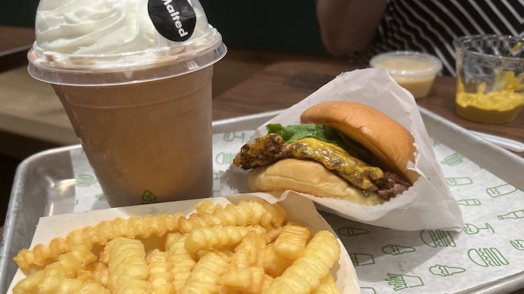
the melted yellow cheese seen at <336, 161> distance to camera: 34.9 centimeters
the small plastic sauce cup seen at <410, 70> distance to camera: 62.6 centimeters
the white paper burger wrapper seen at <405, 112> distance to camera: 39.6 centimeters
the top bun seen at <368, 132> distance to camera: 35.1 centimeters
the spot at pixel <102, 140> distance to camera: 36.2 centimeters
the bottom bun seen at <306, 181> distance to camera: 35.2 centimeters
